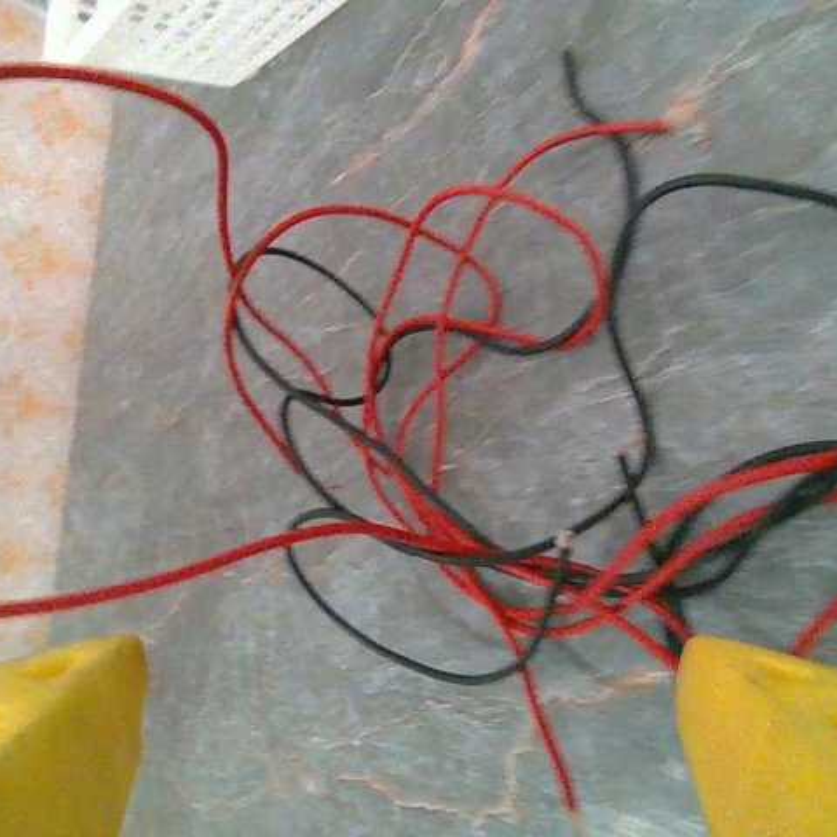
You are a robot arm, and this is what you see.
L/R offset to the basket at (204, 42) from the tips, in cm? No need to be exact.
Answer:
Best guess: 11 cm to the left.
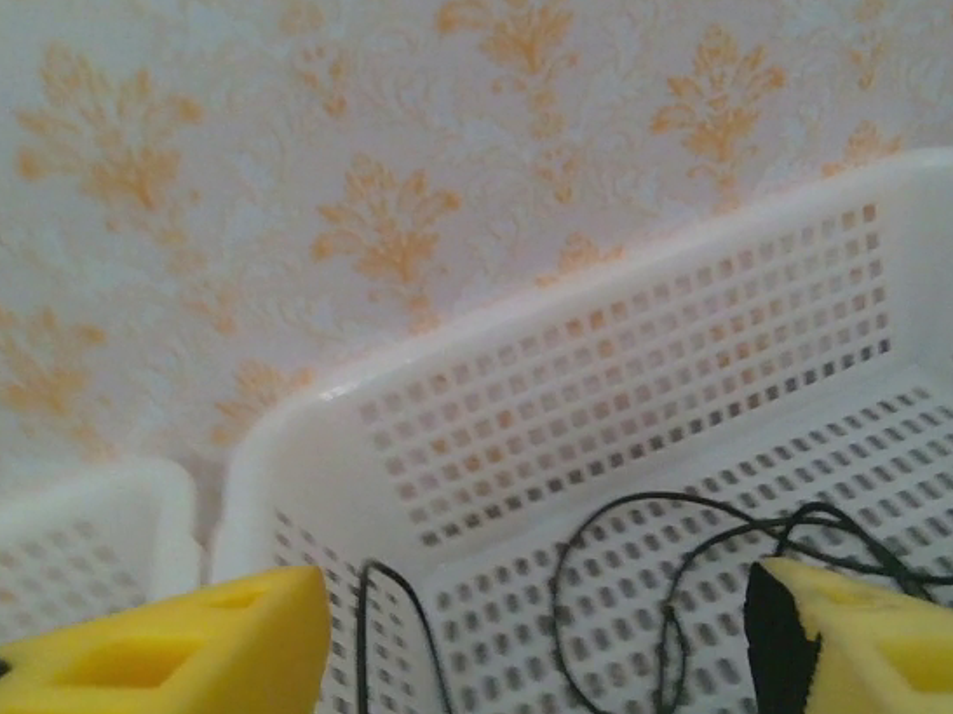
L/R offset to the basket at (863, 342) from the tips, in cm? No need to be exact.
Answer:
Best guess: 16 cm to the right.
